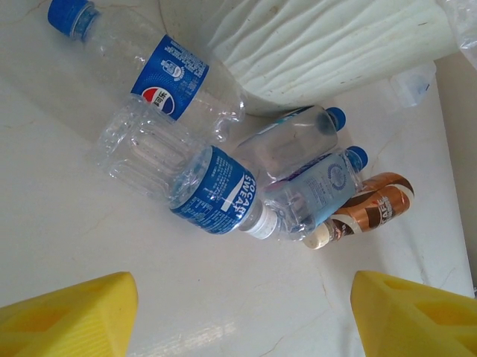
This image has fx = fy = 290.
A pointer held at the copper-brown bottle at pixel (373, 204) should indicate the Pepsi bottle at pixel (168, 75). Which way in the image does it aim horizontally, left or right?
Left
Seen by the camera, which item is not farther left, the Pocari Sweat bottle at pixel (208, 190) or the copper-brown bottle at pixel (373, 204)?
The copper-brown bottle
Printing this photo line by line beginning at the top, would the Pepsi bottle at pixel (168, 75) start printing later than the Pocari Sweat bottle at pixel (208, 190)?
No
If the lens is focused on the copper-brown bottle at pixel (373, 204), should I tell the photographer to turn the focus nearer or farther to sharpen the Pocari Sweat bottle at pixel (208, 190)?
Nearer
